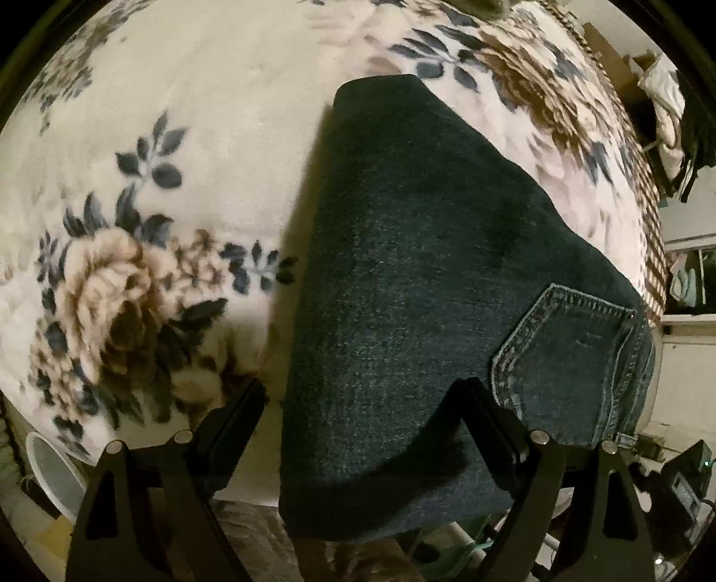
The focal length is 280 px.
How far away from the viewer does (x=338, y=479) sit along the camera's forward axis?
0.285 feet

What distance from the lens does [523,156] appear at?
0.454 feet

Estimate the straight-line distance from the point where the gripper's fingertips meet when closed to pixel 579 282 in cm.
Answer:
14.7

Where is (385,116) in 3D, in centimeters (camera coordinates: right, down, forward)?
(1.0, -7.9, 9.9)

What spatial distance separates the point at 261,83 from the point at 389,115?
2.92 inches

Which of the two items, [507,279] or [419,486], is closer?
[419,486]

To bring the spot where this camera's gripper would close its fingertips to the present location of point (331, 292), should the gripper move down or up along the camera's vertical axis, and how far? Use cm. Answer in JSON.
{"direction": "up", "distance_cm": 3.8}

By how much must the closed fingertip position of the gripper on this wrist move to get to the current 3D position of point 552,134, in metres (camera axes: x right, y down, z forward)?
(0.150, -0.165, 0.015)

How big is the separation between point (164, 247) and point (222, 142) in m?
0.061

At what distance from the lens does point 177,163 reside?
0.338ft

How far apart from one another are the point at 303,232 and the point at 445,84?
13.1 cm

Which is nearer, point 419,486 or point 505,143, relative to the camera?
point 419,486

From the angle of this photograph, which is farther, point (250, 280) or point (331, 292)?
point (250, 280)

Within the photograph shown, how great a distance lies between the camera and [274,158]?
0.114 metres

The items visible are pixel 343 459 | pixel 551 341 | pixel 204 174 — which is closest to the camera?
pixel 343 459

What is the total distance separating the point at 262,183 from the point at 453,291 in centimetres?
9.9

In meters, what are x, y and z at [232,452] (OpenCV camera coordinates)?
(-0.044, 0.051, 0.075)

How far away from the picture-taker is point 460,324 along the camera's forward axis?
0.356 ft

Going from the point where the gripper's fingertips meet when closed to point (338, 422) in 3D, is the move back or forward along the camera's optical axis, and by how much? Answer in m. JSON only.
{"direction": "back", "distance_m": 0.042}

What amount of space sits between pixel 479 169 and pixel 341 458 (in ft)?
0.446

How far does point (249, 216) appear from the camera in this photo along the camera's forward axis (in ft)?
0.389

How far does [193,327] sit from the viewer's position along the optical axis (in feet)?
0.388

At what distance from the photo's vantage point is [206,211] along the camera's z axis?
114 mm

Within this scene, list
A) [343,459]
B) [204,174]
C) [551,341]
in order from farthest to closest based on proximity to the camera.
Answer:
[551,341]
[204,174]
[343,459]

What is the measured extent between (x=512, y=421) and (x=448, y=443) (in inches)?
1.44

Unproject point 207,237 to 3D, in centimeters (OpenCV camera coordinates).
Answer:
(-7.6, -3.1, 11.7)

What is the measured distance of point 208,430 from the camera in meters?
0.072
